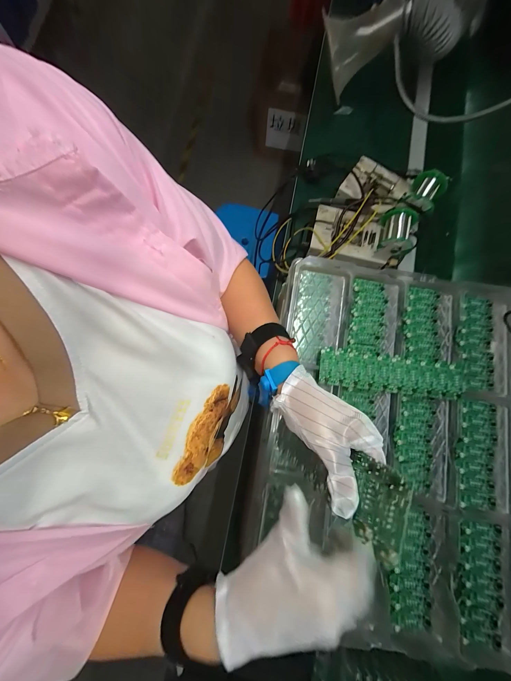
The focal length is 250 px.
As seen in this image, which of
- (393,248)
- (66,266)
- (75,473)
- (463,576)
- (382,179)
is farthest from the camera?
(382,179)

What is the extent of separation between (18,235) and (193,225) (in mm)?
129

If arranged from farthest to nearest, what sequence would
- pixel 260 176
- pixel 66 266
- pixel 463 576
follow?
pixel 260 176
pixel 463 576
pixel 66 266

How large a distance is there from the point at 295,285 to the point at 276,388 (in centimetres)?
24.9

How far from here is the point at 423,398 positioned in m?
0.410

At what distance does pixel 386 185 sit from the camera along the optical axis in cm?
59.6

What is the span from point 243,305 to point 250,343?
60mm

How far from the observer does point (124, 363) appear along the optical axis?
0.589 ft

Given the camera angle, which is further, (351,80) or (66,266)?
(351,80)

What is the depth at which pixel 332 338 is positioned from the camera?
43.7 centimetres

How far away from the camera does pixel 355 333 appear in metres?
0.429

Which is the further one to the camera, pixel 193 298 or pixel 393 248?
pixel 393 248

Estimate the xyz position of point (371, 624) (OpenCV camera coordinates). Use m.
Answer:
(0.161, 0.395, 0.349)

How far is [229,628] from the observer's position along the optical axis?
191mm

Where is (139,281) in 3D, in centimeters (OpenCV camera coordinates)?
(-8.3, -4.2, 17.9)

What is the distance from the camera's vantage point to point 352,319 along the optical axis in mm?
435

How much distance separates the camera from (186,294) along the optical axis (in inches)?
8.31

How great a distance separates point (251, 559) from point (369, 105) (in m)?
0.997

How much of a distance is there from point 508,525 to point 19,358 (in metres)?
0.617

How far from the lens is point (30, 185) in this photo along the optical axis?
4.97 inches

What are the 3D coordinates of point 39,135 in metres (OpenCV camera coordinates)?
(-0.109, -0.104, 0.126)

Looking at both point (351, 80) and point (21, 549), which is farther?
point (351, 80)

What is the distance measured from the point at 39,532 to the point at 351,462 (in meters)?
0.232
